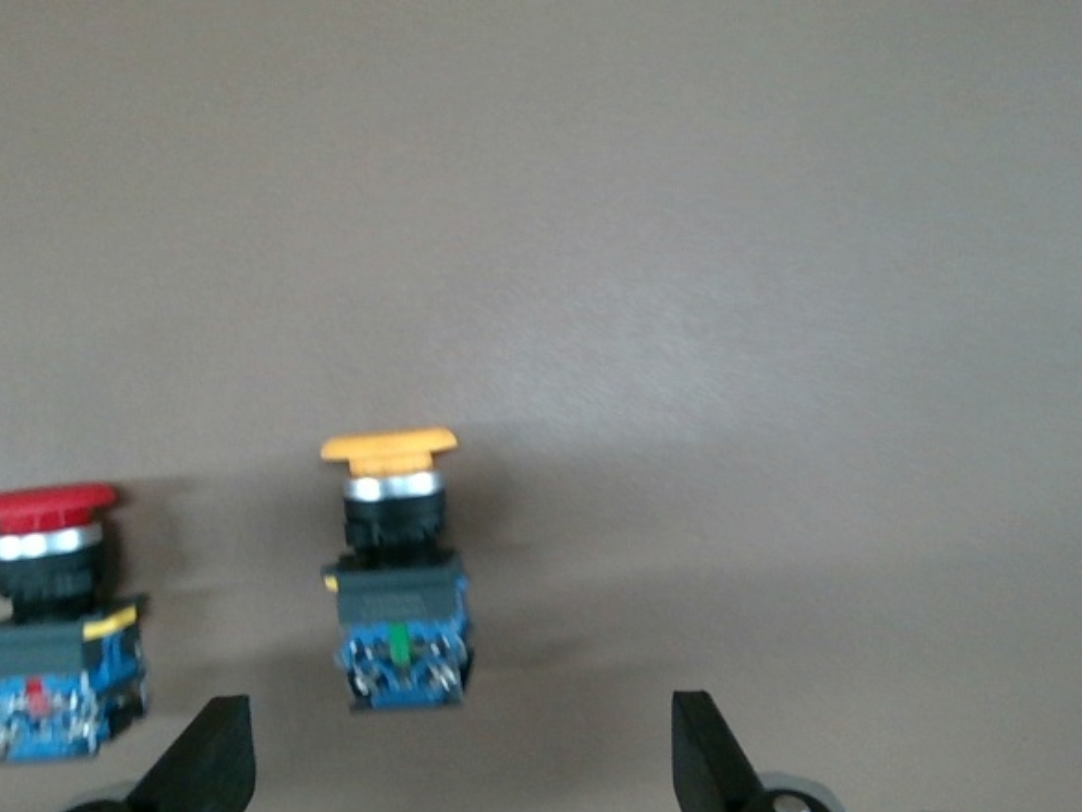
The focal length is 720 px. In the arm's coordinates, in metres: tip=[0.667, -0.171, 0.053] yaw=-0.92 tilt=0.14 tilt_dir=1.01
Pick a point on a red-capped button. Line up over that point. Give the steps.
Red-capped button: pixel (37, 509)
Where the gripper would land: (484, 636)
Gap right in the image ≈ -0.125 m
Gap up in the image ≈ 0.044 m
Image right, in the arm's axes = (cos(yaw), sin(yaw)) = (cos(-0.92), sin(-0.92)) = (0.606, -0.796)
Image up, in the arm's axes = (-sin(yaw), cos(yaw)) = (0.796, 0.606)
Move = gap right * image right + gap up * image up = -0.125 * (0.606, -0.796) + 0.044 * (0.796, 0.606) = (-0.041, 0.126) m
Goal = tip + move = (0.667, -0.171) + (-0.041, 0.126) = (0.626, -0.045) m
Length of the move = sqrt((-0.041)^2 + 0.126^2) = 0.133 m
Lined up already (within 0.02 m)? 0.133 >= 0.02, so no
